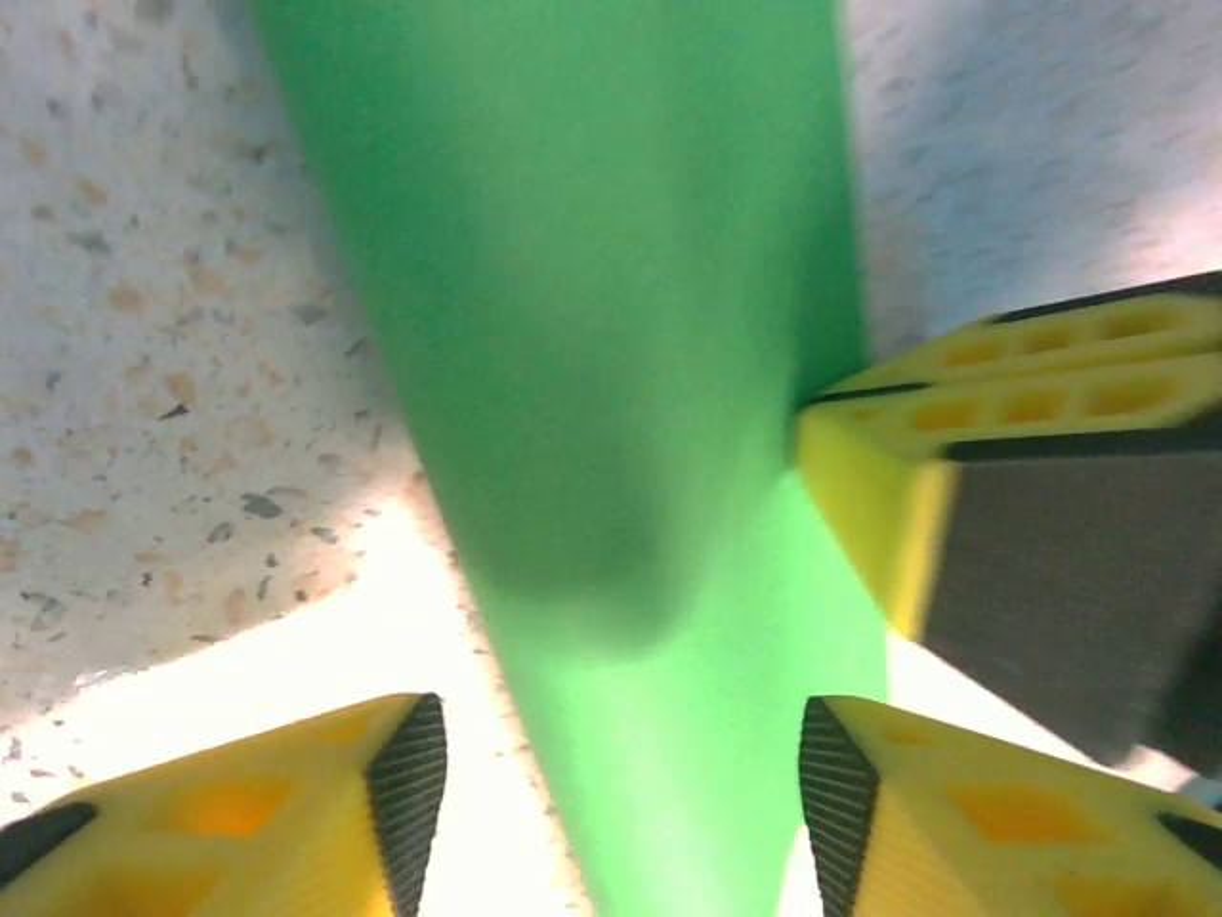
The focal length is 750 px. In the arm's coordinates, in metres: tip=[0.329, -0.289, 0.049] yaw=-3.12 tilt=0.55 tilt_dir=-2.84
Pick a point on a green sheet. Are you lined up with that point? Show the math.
Green sheet: at (592, 211)
Going straight down, the gripper lands at: (519, 612)
Error right in the picture ≈ 0.012 m
Error up in the picture ≈ 0.062 m
Picture right, in the arm's axes = (cos(yaw), sin(yaw)) = (cos(-3.12), sin(-3.12)) = (-1.000, -0.022)
Picture up, in the arm's axes = (-sin(yaw), cos(yaw)) = (0.022, -1.000)
Move = error right * picture right + error up * picture up = 0.012 * (-1.000, -0.022) + 0.062 * (0.022, -1.000) = (-0.011, -0.062) m
Target = tip + move = (0.329, -0.289) + (-0.011, -0.062) = (0.318, -0.351) m
Distance to move = sqrt((-0.011)^2 + (-0.062)^2) = 0.063 m
Lined up (within 0.02 m)? 0.063 >= 0.02, so no
